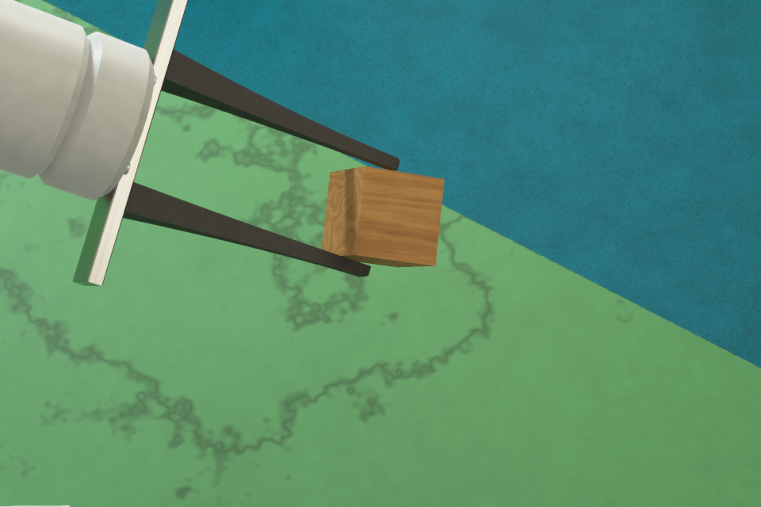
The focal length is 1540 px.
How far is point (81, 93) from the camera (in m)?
0.547
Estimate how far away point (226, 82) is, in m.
0.590
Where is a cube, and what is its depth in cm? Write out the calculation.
Pixel: (383, 216)
Endpoints: (326, 210), (439, 222)
Size in the image = sqrt((439 - 326)^2 + (222 - 210)^2) = 114 px
Actual size ≈ 4.8 cm
Distance = focal length * actual size / size in the image = 1540 * 4.8 / 114 = 64.8 cm
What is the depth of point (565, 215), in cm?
176.1
